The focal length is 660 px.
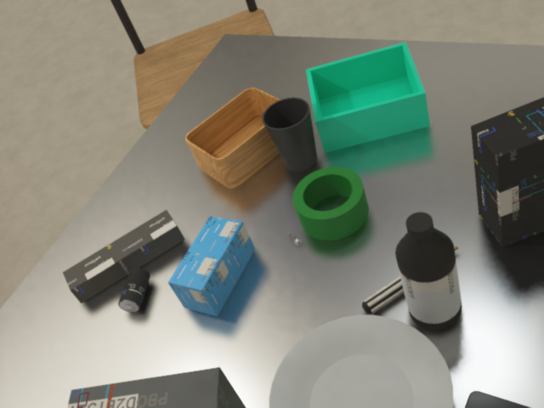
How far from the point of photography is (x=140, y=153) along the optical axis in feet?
4.19

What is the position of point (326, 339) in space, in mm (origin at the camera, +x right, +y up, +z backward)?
(71, -176, -856)

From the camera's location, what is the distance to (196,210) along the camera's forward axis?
112.0 centimetres

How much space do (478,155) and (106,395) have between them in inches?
20.99

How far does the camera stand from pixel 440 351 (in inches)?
32.17

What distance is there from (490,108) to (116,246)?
25.65 inches

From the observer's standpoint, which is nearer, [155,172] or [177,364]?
[177,364]

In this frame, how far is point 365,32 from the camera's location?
2.65 m

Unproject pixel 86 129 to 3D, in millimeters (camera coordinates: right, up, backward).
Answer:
(-771, 309, -2737)

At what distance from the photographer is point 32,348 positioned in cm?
101.0

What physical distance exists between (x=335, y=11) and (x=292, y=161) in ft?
6.23

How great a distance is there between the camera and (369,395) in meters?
0.80

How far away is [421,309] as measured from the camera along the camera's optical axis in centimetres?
81.5

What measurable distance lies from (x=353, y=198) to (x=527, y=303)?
0.28 m

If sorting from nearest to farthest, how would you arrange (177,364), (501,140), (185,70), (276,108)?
(501,140) < (177,364) < (276,108) < (185,70)

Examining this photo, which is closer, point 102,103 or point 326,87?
point 326,87

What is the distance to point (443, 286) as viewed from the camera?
0.78 m
